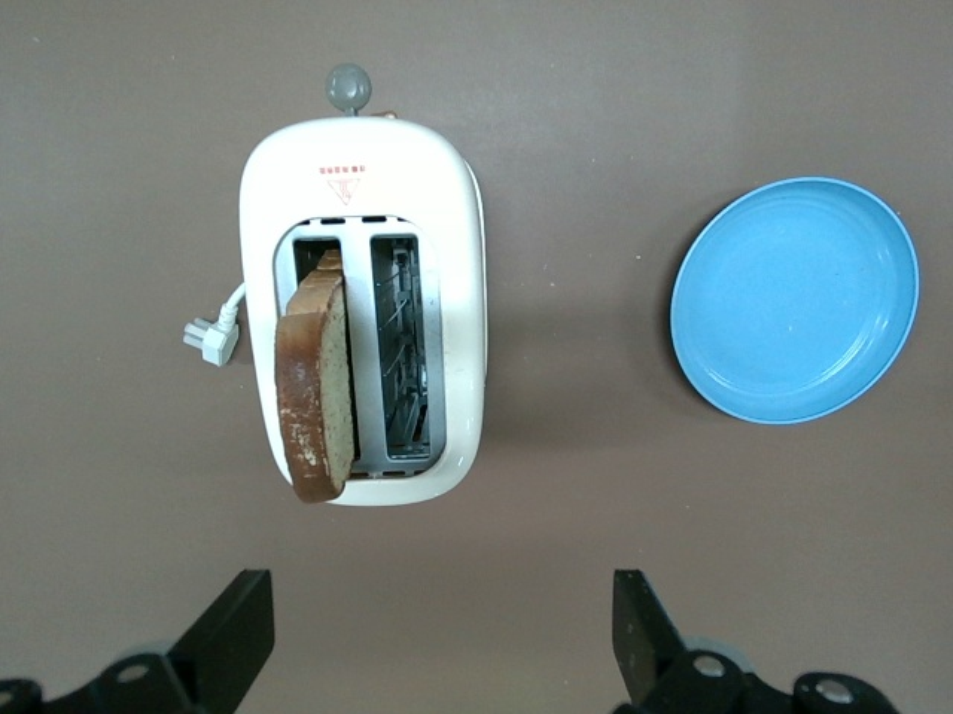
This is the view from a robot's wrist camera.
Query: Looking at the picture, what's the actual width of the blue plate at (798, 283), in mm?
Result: 193 mm
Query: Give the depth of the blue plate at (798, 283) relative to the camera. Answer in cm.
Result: 47.0 cm or so.
